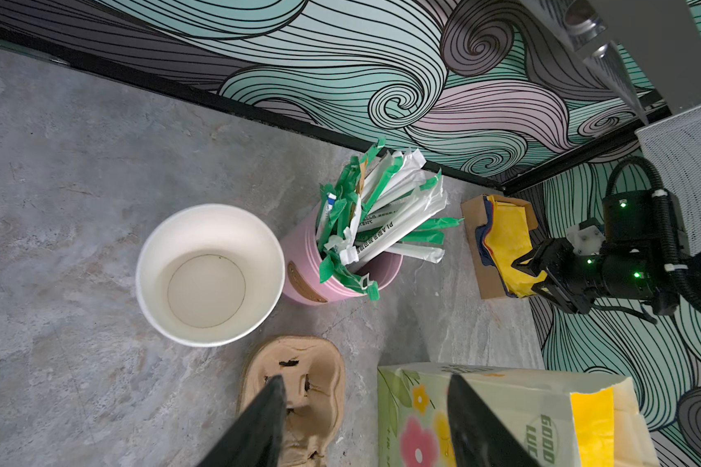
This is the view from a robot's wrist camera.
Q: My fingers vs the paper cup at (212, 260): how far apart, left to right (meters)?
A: Left 0.141 m.
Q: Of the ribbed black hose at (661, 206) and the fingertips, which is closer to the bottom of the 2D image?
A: The fingertips.
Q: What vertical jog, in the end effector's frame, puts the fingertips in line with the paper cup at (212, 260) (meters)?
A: Down 0.053 m.
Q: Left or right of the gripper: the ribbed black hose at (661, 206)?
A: Right.
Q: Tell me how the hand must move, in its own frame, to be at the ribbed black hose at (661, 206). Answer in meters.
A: Right 0.353 m / down 0.037 m / forward 0.237 m.
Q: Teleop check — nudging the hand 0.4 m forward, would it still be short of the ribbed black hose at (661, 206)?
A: No.
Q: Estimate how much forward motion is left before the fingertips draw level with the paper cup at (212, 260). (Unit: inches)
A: 6.2 in.
